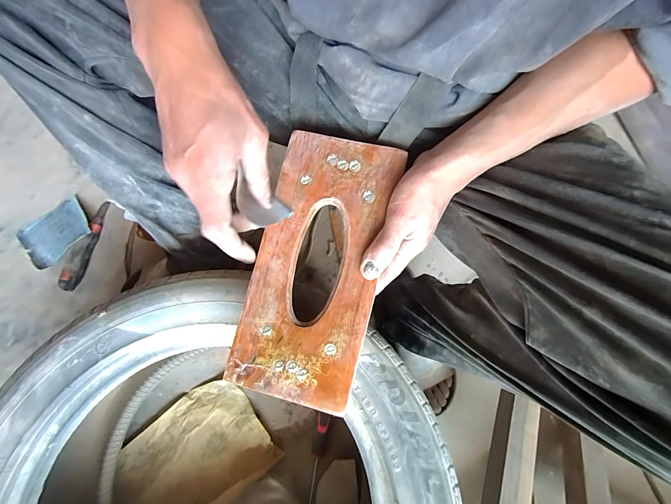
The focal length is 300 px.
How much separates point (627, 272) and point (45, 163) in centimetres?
102.0

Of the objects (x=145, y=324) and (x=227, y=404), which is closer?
(x=145, y=324)

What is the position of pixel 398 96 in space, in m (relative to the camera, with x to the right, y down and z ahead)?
(0.060, -0.146, 0.282)

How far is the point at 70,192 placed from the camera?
0.668 meters

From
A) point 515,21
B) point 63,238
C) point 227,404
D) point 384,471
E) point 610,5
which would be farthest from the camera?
point 63,238

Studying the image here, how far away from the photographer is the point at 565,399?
22.2 centimetres

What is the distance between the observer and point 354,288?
0.286 meters

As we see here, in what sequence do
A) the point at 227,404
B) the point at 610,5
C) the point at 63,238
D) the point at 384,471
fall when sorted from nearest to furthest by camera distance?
the point at 610,5 < the point at 384,471 < the point at 227,404 < the point at 63,238

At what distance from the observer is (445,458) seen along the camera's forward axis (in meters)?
0.352

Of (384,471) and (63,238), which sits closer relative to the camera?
(384,471)

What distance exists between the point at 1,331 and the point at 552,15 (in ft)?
3.031

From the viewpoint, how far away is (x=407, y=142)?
0.314 metres

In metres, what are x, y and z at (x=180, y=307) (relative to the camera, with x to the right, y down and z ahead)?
(-0.199, 0.071, 0.386)

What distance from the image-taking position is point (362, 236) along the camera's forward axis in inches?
11.52

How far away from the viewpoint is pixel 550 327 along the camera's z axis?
0.706 ft

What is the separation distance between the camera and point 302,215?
300 mm

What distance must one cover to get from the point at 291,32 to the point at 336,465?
61.9 cm

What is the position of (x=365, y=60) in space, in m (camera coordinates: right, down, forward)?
(0.027, -0.173, 0.271)

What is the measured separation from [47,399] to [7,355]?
0.341 metres

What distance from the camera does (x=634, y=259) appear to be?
0.182 metres

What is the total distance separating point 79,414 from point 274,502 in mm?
300

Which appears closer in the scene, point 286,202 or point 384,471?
point 286,202

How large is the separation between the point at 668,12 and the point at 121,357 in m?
0.591
